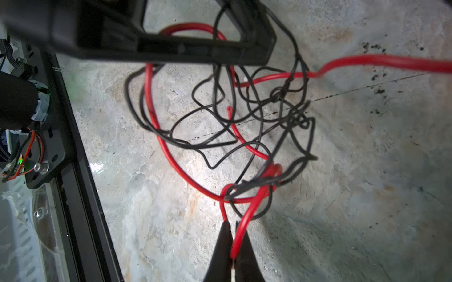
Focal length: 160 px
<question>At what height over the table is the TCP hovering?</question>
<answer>The tips are 1.5 inches up.</answer>
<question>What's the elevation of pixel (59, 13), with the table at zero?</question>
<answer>Its height is 4.5 inches.</answer>
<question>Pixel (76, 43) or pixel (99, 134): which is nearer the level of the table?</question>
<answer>It's pixel (99, 134).</answer>
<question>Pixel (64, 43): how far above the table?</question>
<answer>Its height is 4.4 inches.</answer>
